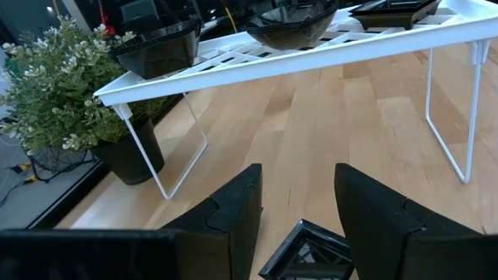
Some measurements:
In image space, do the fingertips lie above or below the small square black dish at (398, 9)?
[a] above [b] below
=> [b]
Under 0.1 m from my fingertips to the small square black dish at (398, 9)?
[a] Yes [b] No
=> [b]
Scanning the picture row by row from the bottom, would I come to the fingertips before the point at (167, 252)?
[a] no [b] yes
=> [a]
